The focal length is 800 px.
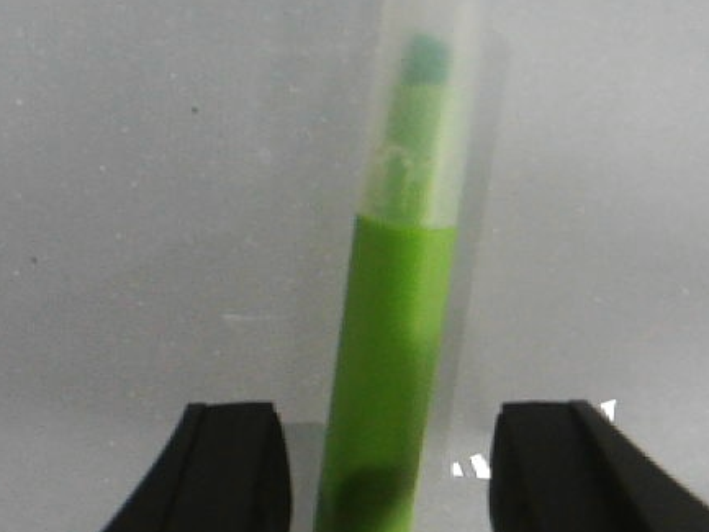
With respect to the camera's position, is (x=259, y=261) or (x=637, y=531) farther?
(x=259, y=261)

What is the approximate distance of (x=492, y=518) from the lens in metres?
0.110

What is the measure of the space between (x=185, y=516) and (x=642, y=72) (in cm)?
8.8

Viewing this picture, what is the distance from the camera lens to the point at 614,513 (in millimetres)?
88

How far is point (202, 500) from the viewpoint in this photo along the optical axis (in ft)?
0.298

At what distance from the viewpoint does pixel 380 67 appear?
119mm

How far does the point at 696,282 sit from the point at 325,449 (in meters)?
0.063

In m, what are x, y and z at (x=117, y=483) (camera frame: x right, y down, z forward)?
(-0.039, 0.036, 0.136)

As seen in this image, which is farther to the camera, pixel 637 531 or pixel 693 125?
pixel 693 125

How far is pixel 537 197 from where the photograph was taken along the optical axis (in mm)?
124

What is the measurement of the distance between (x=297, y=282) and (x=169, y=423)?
3.2 cm

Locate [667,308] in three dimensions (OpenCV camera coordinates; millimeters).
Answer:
(49, 7, 126)

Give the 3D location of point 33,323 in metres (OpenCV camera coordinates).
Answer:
(-0.051, 0.009, 0.131)

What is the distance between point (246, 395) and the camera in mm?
132

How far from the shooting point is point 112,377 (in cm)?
13.2

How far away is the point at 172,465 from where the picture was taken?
97 millimetres

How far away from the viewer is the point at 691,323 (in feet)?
0.416

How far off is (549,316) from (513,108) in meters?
0.033

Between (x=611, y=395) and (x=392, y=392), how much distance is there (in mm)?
38

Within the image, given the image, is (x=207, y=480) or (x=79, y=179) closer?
(x=207, y=480)

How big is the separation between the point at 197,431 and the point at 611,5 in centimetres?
8.4
